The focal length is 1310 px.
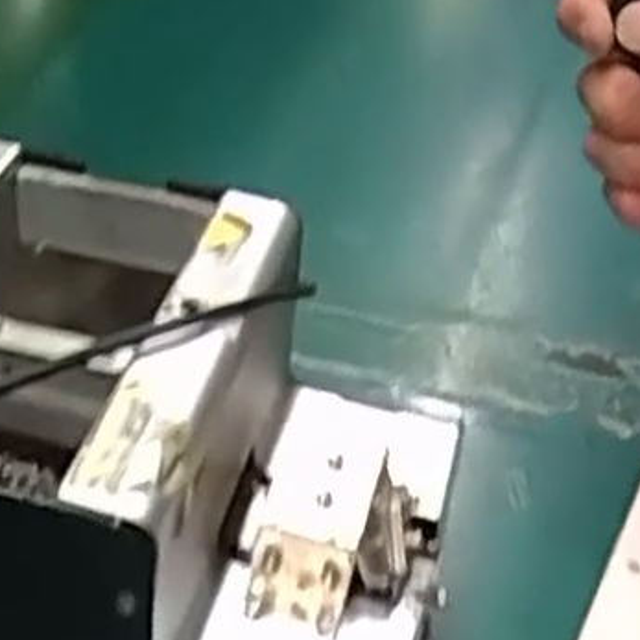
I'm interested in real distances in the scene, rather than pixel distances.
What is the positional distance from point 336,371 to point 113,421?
0.810 ft

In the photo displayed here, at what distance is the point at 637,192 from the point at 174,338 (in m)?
0.172

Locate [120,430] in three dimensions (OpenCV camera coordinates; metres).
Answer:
(-0.044, 0.024, 0.289)

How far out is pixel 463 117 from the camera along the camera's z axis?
5.955 feet

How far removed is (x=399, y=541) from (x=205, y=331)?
0.087 metres

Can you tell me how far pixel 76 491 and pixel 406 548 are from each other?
11.7 cm

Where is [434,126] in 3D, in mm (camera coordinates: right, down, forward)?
(155, -264, 1774)

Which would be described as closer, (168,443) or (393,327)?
(168,443)

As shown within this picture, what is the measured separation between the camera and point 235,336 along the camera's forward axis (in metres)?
0.320

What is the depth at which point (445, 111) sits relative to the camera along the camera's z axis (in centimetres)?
177.5

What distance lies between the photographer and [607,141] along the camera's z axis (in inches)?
16.33

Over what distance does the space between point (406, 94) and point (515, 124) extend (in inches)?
10.74

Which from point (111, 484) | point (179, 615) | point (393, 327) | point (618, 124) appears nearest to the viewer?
point (111, 484)

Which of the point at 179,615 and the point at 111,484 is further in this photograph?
the point at 179,615

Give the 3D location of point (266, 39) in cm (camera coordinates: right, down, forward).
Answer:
(-5.9, -31.1, 143.3)

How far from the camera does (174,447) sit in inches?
11.31

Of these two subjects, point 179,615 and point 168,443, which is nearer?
point 168,443

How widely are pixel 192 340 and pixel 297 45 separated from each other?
3.936ft

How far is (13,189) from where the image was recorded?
1.224 ft

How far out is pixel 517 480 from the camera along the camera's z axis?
19.80 inches

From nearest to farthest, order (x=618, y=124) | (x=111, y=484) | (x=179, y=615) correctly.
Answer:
(x=111, y=484), (x=179, y=615), (x=618, y=124)

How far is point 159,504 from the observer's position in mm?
277

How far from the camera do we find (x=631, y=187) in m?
0.412
